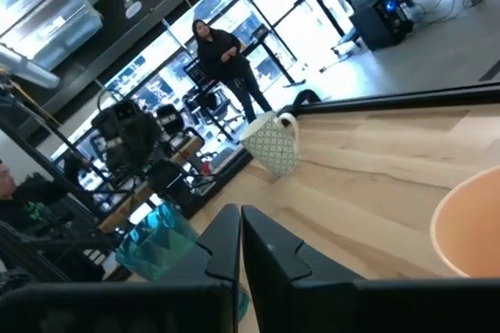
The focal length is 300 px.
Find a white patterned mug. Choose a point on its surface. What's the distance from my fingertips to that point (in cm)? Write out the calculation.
Where the fingertips would meet: at (247, 217), depth: about 10.9 cm
White patterned mug: at (268, 140), depth: about 54.7 cm
Forward = object depth - fingertip depth = 54.7 - 10.9 = 43.8 cm
Right of the fingertips: about 7.9 cm
Down from the fingertips: about -6.5 cm
Straight-line distance = sqrt(forward^2 + right^2 + down^2) = sqrt(43.8^2 + 7.9^2 + (-6.5)^2) = 45.0 cm
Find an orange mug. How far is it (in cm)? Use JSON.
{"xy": [473, 220], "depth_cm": 17.1}
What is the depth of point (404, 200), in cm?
32.6
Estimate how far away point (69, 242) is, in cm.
71.2
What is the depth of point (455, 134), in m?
0.347
